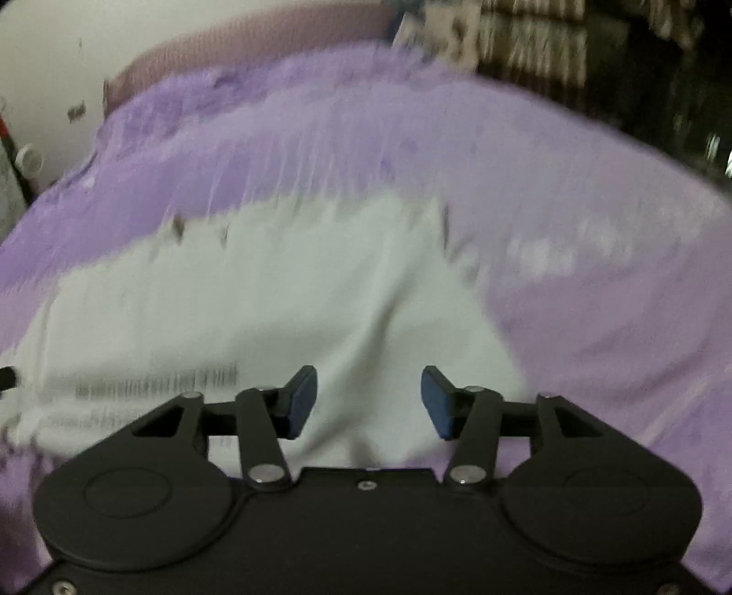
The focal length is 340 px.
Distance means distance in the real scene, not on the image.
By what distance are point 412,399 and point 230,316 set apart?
174mm

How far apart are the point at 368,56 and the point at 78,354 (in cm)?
155.4

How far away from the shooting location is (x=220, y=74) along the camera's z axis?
1.180 meters

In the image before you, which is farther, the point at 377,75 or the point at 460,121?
the point at 377,75

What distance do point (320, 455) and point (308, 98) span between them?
4.035 ft

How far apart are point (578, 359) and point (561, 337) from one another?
2.2 cm

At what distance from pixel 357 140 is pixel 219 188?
260 millimetres

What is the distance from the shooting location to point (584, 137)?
0.528m

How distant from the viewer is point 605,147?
0.490m

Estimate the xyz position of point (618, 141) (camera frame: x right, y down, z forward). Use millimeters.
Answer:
(519, -341, 514)

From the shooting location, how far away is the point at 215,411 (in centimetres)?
8.4

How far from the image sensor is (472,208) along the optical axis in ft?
1.181

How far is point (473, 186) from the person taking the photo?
15.72 inches

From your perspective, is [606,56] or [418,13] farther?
[418,13]

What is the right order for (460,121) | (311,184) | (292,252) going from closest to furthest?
(292,252) < (311,184) < (460,121)

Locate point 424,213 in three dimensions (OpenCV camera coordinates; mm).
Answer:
(59, -98, 359)

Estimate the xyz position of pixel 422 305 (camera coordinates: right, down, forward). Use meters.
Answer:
(0.038, 0.001, 0.241)

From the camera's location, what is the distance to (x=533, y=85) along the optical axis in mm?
1240

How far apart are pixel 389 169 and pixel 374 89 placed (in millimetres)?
776

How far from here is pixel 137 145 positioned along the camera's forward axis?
1.074 meters

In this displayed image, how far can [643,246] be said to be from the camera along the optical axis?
29.2 cm

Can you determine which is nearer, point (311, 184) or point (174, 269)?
point (174, 269)

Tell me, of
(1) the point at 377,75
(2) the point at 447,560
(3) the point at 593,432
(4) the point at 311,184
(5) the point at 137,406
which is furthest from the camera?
(1) the point at 377,75
